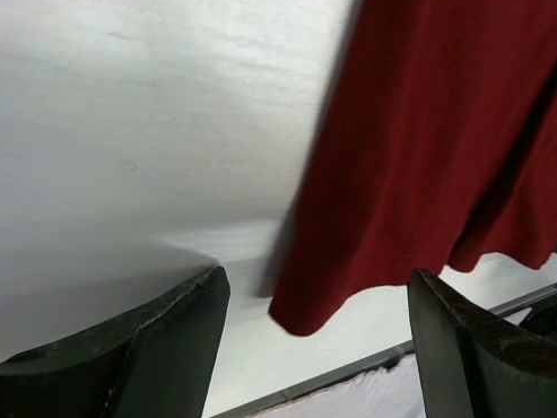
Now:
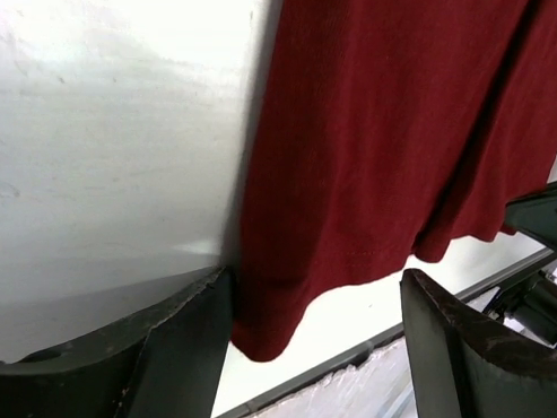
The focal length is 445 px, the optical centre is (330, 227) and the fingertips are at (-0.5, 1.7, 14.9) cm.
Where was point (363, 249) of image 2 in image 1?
[405, 250]
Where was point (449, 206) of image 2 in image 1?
[483, 220]
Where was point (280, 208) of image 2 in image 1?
[334, 202]
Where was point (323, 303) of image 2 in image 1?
[364, 300]
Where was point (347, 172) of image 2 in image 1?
[397, 175]
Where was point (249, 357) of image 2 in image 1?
[287, 330]
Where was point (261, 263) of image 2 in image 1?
[310, 248]
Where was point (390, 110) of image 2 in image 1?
[439, 121]
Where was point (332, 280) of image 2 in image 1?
[374, 278]
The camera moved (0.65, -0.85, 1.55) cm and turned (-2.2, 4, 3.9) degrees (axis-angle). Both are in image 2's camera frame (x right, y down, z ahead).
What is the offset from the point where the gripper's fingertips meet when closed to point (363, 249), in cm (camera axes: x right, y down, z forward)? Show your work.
Same point in image 1: (405, 250)
Lens distortion: small
Corrected for the turn = (405, 250) rotated by (2.2, -4, -3.9) degrees = (374, 229)
Shift in y = 229 - 249 = -20 px
Pixels from centre = 229 - 227 = 2 px
Depth = (focal length * move down - pixels from centre * move ahead) / shift = (445 * (-0.85) - 2 * 1.55) / (-20) = (-378.25 - 3.1) / (-20) = -381.35 / (-20) = 19.1 cm
Right of the camera = (x - centre x) * depth / focal length = (363 - 330) * 19.1 / 445 = 1.4 cm
Down from the camera = (y - centre y) * depth / focal length = (249 - 227) * 19.1 / 445 = 0.9 cm
Offset = (right, down, depth) - fingertips = (1.4, 0.9, 19.1) - (-0.5, 1.7, 14.9) = (1.9, -0.8, 4.2) cm
Between the fingers? no
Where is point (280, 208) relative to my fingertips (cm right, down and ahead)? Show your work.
Same point in image 1: (334, 202)
Lens distortion: small
Corrected for the turn = (334, 202) rotated by (2.2, -4, -3.9) degrees = (301, 186)
Shift in y = 186 - 208 = -22 px
Pixels from centre = 186 - 227 = -41 px
Depth = (focal length * move down - pixels from centre * move ahead) / shift = (445 * (-0.85) - (-41) * 1.55) / (-22) = (-378.25 - (-63.55)) / (-22) = -314.7 / (-22) = 14.3 cm
Right of the camera = (x - centre x) * depth / focal length = (280 - 330) * 14.3 / 445 = -1.6 cm
Down from the camera = (y - centre y) * depth / focal length = (208 - 227) * 14.3 / 445 = -0.6 cm
Offset = (right, down, depth) - fingertips = (-1.6, -0.6, 14.3) - (-0.5, 1.7, 14.9) = (-1.1, -2.3, -0.6) cm
Between the fingers? no
